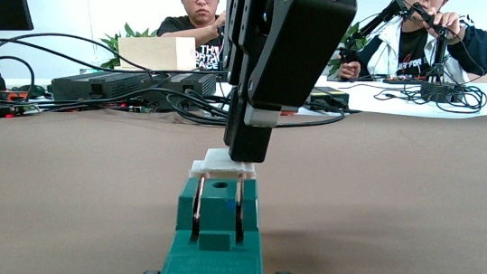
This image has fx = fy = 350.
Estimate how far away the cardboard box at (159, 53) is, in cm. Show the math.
Real span: about 26.1 cm
Edges: (119, 53), (194, 53)
Span in the image = 194 - 119 = 75 px
Distance = focal length * real span / span in the image = 350 * 26.1 / 75 = 121.8 cm
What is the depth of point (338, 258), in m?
0.213
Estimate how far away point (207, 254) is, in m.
0.160
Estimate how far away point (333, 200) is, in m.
0.291
